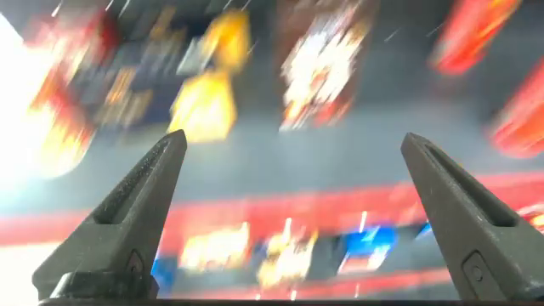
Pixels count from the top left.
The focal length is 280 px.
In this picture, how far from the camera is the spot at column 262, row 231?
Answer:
0.319 meters
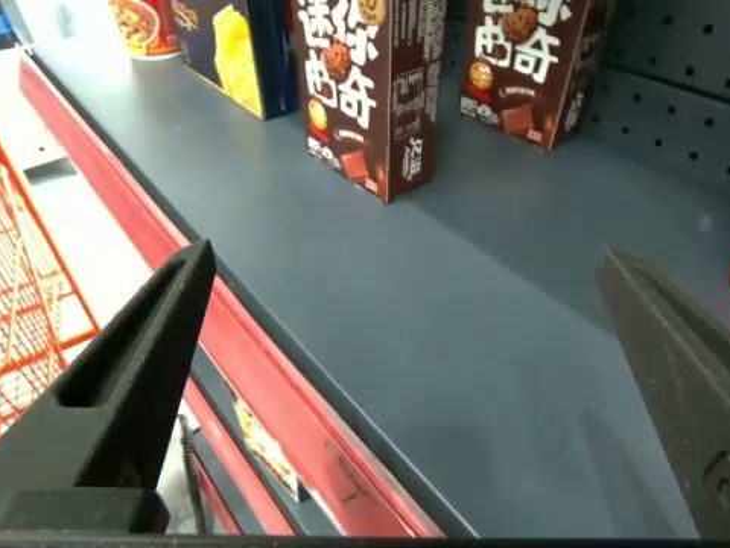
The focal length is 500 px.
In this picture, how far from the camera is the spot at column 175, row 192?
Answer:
0.355 meters
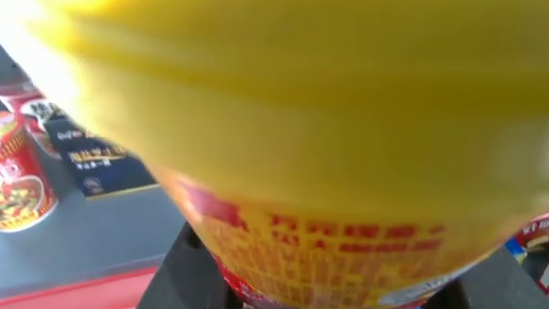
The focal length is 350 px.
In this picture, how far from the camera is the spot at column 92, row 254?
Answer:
0.351 meters
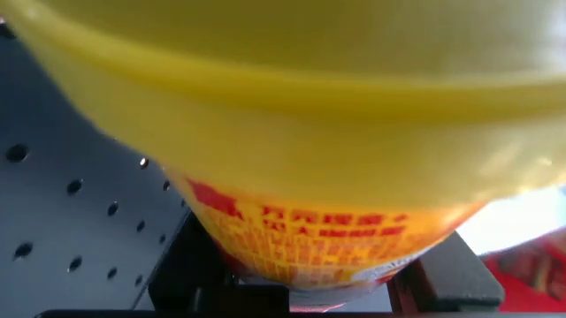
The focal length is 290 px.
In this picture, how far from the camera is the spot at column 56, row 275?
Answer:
0.119 meters
